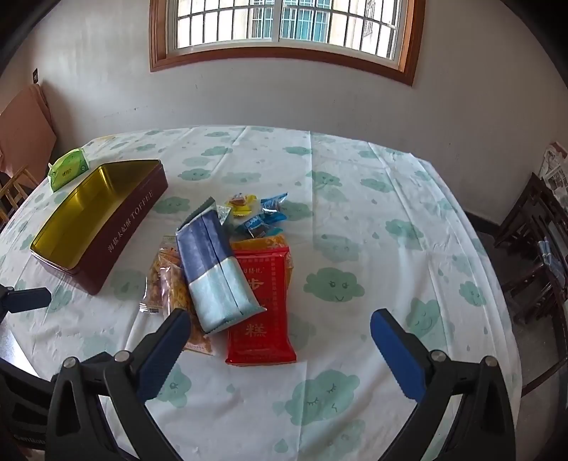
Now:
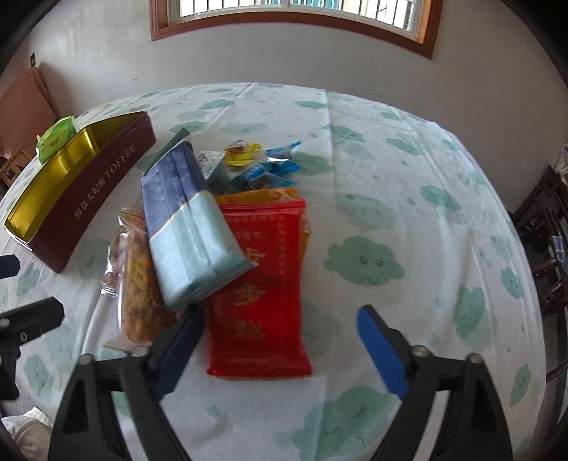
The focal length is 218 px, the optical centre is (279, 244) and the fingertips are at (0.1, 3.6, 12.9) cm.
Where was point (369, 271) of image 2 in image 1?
[336, 291]
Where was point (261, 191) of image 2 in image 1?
[259, 239]
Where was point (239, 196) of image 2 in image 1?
[244, 243]
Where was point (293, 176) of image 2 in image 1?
[281, 223]
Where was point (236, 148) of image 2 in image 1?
[238, 201]
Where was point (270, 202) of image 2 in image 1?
[266, 247]
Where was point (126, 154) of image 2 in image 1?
[146, 199]
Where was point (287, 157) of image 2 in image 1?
[276, 208]
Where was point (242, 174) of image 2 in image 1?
[244, 223]
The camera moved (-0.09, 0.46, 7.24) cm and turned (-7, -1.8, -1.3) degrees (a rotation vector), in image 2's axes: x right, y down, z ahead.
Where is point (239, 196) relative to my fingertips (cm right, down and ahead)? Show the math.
In image 1: (244, 243)
Lens distortion: small
Corrected for the turn = (244, 243) rotated by (7, 1.8, 1.3) degrees = (251, 216)
Shift in y = 216 - 196 = 20 px
Pixels from centre = 216 - 244 = -28 px
Depth = (focal length * move down - pixels from centre * move ahead) / shift = (218 * 0.46 - (-28) * 7.24) / 20 = (100.28 - (-202.72)) / 20 = 303 / 20 = 15.2 cm
Right of the camera ≈ -2.9 cm
Down from the camera ≈ -3.5 cm
Offset = (right, down, depth) - fingertips = (-2.9, -3.5, 15.2) - (0.1, 3.6, 12.9) = (-3.0, -7.1, 2.3) cm
Between the fingers? no
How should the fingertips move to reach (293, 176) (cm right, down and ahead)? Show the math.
In image 1: (281, 223)
Lens distortion: too large to triangulate
Depth by eye ≈ 21.3 cm
Right of the camera ≈ 1.4 cm
Down from the camera ≈ -6.9 cm
Offset = (right, down, depth) - fingertips = (1.4, -6.9, 21.3) - (0.1, 3.6, 12.9) = (1.3, -10.5, 8.4) cm
Between the fingers? no
